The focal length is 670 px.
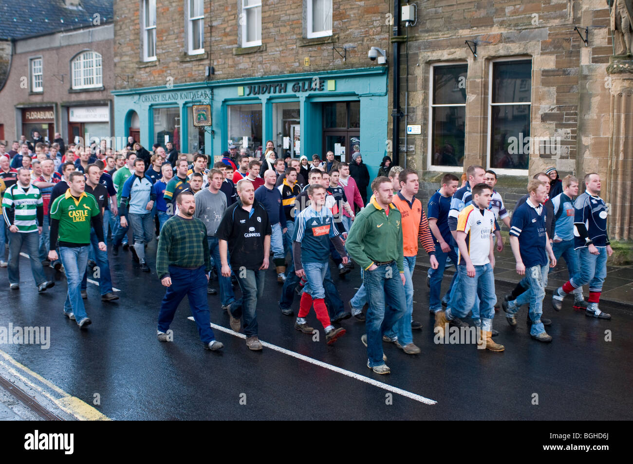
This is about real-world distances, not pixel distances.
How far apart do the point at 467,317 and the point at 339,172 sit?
427 cm

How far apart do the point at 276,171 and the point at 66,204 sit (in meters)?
4.94

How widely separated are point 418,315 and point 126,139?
20.5 metres

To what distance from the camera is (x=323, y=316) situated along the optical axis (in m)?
7.96

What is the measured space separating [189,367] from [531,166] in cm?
1038

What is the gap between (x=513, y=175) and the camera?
15656 millimetres

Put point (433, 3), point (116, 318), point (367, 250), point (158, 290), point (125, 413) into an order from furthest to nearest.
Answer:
point (433, 3), point (158, 290), point (116, 318), point (367, 250), point (125, 413)

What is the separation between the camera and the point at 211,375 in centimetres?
692

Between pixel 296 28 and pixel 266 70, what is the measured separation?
1.76m

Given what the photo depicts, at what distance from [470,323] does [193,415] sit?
441cm

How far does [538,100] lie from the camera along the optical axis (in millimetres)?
14711

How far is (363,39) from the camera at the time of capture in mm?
18078

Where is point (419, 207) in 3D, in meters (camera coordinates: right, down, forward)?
(1.26, -0.30, 8.19)

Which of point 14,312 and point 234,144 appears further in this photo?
point 234,144

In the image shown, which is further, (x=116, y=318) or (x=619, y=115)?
(x=619, y=115)

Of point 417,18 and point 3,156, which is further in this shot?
point 417,18

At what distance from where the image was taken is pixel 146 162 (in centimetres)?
2159

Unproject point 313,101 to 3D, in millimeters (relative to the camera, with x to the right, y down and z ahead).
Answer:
(-79, -3883, 19797)

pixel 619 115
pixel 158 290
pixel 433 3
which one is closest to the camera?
pixel 158 290

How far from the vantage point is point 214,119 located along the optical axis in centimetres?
2295

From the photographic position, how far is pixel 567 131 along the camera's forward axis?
1432 centimetres

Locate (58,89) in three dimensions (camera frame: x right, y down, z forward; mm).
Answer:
(-11962, -6619, 30984)

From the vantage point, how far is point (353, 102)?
1916 cm
